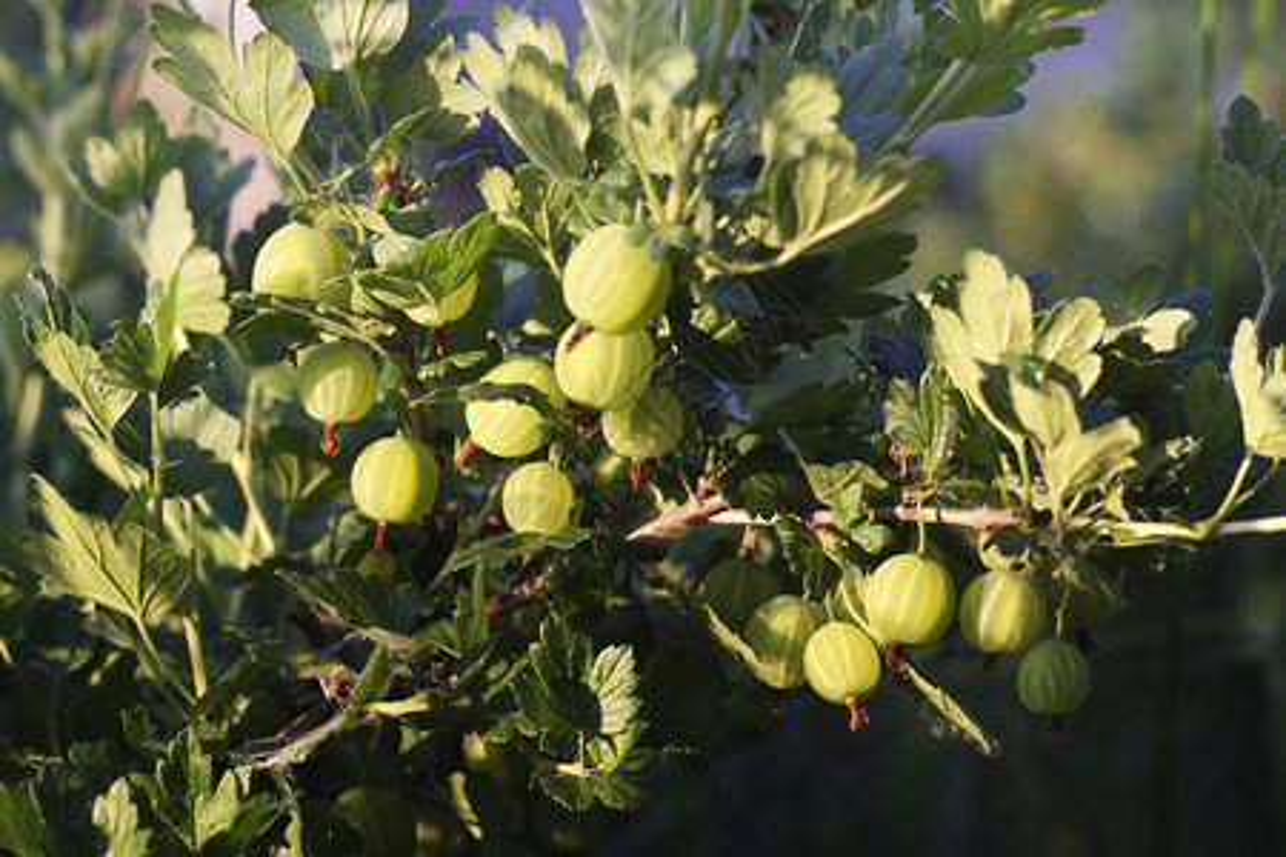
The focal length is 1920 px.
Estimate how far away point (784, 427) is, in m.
0.389
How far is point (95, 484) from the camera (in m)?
0.476
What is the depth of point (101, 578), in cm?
38.0
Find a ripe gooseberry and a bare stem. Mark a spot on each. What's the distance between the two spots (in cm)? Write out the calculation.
Ripe gooseberry: at (338, 387), depth: about 37.3 cm
Bare stem: at (813, 518), depth: about 37.7 cm
Gap in the image plane: about 9.6 cm
Depth gap = 37.7 - 37.3 = 0.4 cm
Total distance = sqrt(gap in the image plane^2 + depth gap^2) = sqrt(9.6^2 + 0.4^2) = 9.6 cm
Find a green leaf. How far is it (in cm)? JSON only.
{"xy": [104, 561], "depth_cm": 37.7}
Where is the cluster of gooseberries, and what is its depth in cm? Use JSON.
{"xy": [495, 424], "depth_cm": 36.7}
